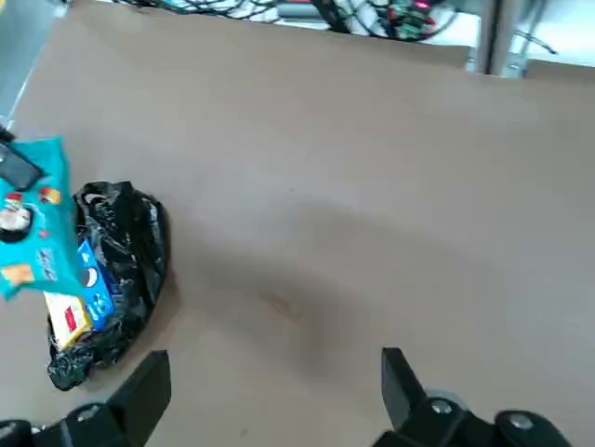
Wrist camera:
How much does the wrist need to advance for the fingertips to be even with the teal snack, in cm? -> 19.5
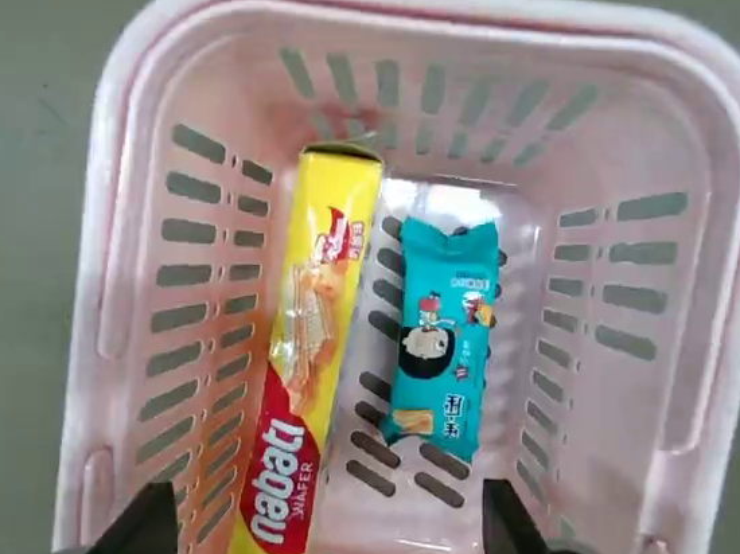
How much does the wrist need to advance for the fingertips to be even with the pink basket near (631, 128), in cm? -> 3.5
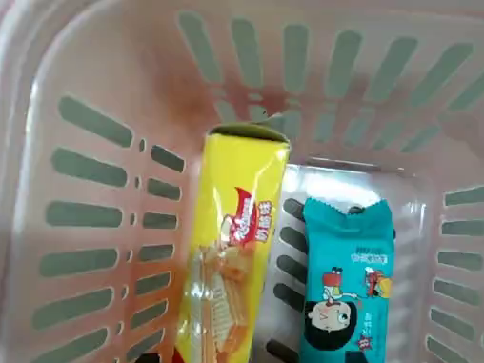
How much does the wrist need to advance for the fingertips to be even with the teal packet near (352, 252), in cm? -> 5.1
